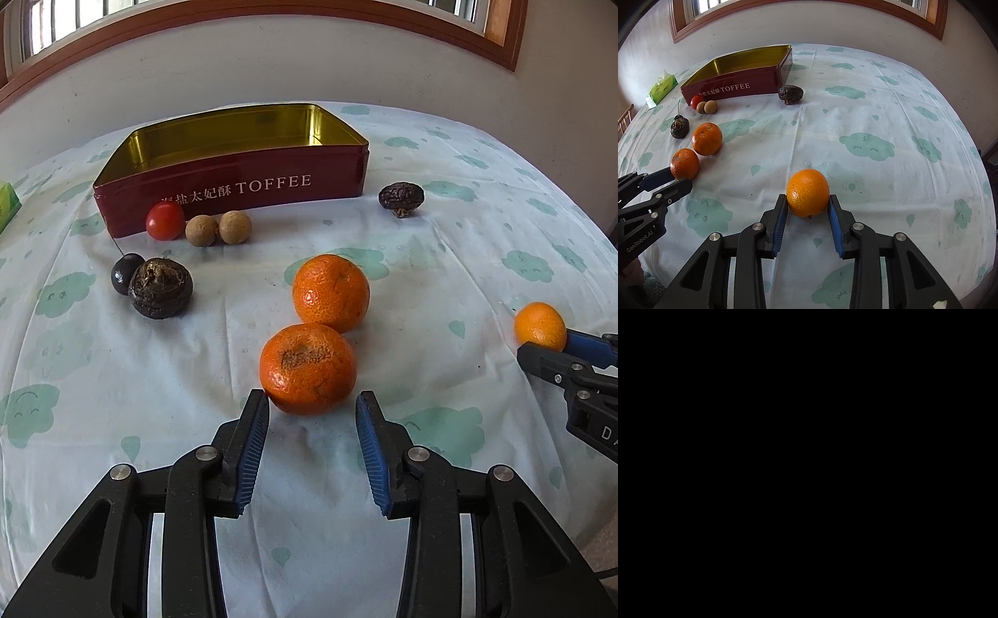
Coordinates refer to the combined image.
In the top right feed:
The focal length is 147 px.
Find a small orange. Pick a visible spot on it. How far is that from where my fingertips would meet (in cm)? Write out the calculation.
Where the fingertips would meet: at (808, 201), depth ≈ 12.9 cm
Small orange: at (808, 192), depth ≈ 10.5 cm
Forward = object depth - fingertip depth = 10.5 - 12.9 = -2.4 cm
Right of the fingertips ≈ 0.0 cm
Down from the fingertips ≈ -1.4 cm
Straight-line distance = sqrt(forward^2 + right^2 + down^2) = sqrt((-2.4)^2 + 0.0^2 + (-1.4)^2) = 2.8 cm
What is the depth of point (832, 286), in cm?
8.8
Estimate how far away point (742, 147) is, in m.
0.165
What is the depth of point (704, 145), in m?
0.138
